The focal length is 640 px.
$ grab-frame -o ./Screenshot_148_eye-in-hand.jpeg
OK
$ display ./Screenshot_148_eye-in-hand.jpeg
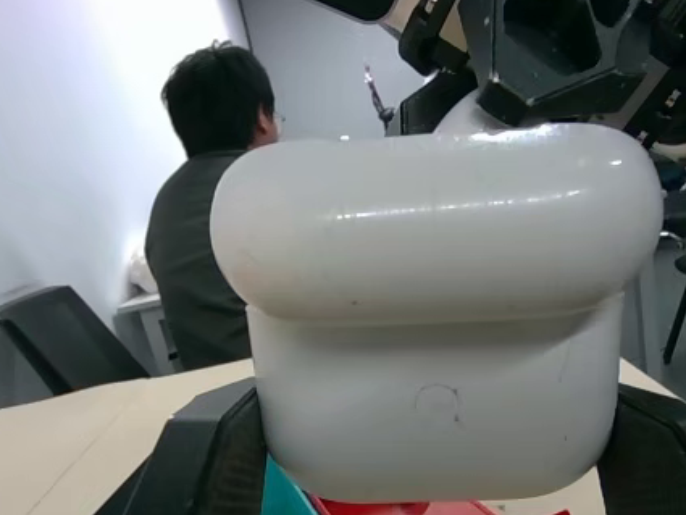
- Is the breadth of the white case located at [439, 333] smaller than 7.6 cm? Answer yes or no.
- yes
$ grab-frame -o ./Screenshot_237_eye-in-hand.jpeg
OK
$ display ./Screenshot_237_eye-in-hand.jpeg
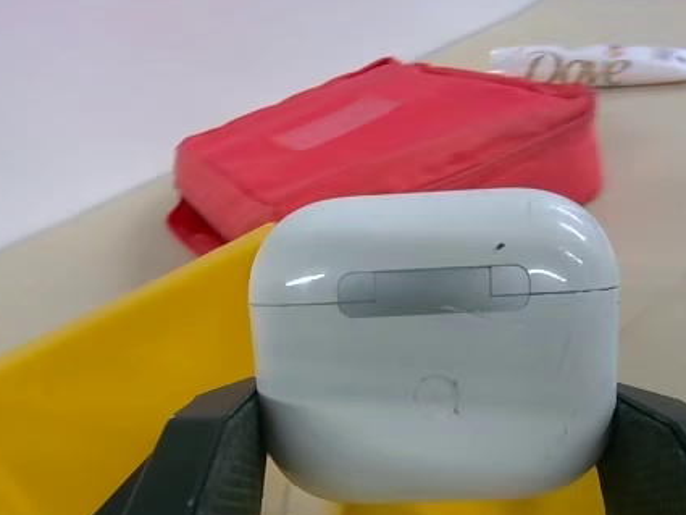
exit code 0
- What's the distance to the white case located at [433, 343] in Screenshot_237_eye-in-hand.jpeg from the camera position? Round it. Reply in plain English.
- Relative to the camera, the white case located at [433, 343] in Screenshot_237_eye-in-hand.jpeg sits at a depth of 9 cm.
